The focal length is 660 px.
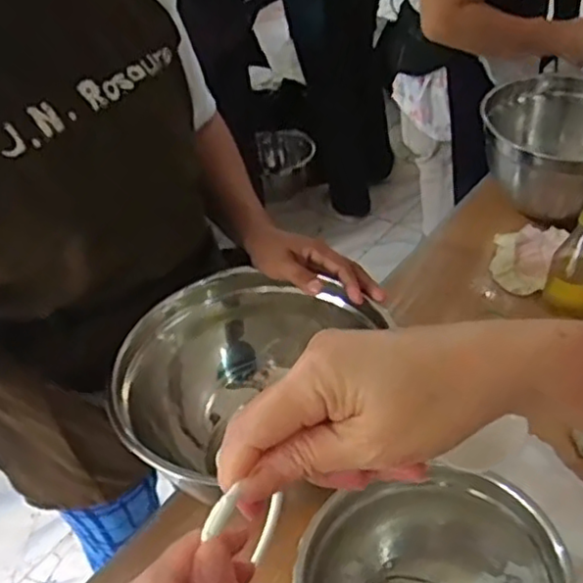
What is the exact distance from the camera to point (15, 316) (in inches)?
25.41

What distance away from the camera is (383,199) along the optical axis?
7.651ft

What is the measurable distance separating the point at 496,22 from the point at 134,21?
2.369 feet

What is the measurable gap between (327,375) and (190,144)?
1.586 ft

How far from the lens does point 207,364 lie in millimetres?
658

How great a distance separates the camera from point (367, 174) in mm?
2281

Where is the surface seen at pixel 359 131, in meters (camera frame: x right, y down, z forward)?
(0.237, -0.528, 2.224)

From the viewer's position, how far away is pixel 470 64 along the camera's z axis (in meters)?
1.212

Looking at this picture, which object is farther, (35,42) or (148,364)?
(148,364)

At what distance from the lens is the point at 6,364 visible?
0.667 meters

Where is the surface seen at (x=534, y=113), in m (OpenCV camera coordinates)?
(0.385, -0.280, 1.007)

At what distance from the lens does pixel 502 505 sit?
1.768 feet

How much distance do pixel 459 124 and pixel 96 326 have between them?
35.17 inches

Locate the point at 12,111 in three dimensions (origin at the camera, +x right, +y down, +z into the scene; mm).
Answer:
(-210, -137, 559)

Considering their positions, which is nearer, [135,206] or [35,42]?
[35,42]

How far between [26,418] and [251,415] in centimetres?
52.9

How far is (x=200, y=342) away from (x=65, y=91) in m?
0.241

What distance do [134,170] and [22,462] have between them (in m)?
0.355

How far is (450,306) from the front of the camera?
95.2 centimetres

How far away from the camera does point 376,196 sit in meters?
2.327
